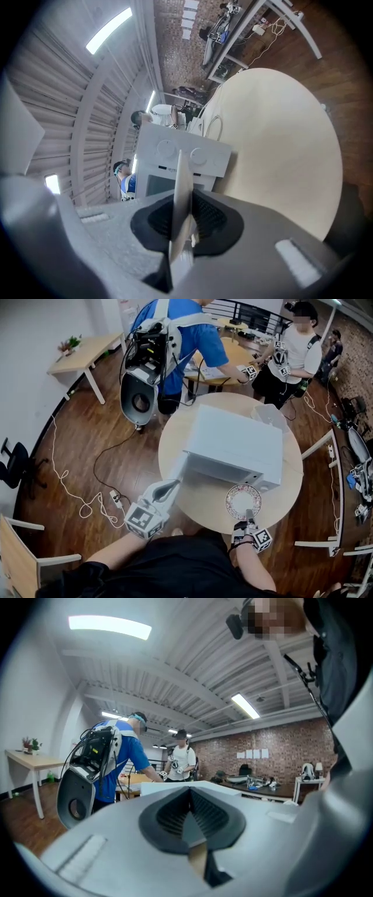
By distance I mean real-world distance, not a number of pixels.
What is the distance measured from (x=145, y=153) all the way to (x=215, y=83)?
12.074 feet

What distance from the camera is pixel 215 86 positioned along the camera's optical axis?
8.939 ft

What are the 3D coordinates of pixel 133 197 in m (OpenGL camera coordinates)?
(-0.519, -0.461, -0.686)

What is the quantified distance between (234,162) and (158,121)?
1.209 metres

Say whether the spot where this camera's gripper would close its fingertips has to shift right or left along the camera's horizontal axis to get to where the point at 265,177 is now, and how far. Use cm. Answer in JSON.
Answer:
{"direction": "right", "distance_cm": 15.2}

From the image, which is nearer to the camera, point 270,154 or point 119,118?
point 270,154

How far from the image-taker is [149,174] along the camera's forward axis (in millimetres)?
207

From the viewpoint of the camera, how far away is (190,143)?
189 mm

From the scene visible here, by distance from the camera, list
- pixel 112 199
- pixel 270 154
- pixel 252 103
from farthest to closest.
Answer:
1. pixel 112 199
2. pixel 252 103
3. pixel 270 154

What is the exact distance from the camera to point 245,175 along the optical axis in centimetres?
17.8

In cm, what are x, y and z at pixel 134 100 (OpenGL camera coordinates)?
(-178.7, 156.0, -244.2)

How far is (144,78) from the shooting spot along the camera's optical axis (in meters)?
2.457

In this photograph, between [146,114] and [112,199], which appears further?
[112,199]

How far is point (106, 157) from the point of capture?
2.136 metres

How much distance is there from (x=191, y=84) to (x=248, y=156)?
14.201 ft

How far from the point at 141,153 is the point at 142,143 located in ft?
0.076

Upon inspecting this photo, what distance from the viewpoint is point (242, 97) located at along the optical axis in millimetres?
239

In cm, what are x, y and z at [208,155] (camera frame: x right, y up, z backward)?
(4.6, -1.8, -20.0)

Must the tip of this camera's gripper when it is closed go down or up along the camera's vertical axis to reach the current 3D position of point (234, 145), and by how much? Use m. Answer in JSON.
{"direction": "up", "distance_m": 0.060}

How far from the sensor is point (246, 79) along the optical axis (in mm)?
221

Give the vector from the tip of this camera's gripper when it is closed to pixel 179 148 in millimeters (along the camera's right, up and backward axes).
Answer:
(-11, 52, -81)

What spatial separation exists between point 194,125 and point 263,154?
504 mm

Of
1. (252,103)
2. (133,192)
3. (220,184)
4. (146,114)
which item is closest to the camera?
(252,103)

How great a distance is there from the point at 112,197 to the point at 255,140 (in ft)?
13.342

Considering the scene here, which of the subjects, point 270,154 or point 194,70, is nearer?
point 270,154

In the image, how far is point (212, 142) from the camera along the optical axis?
0.643ft

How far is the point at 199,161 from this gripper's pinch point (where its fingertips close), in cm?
9.9
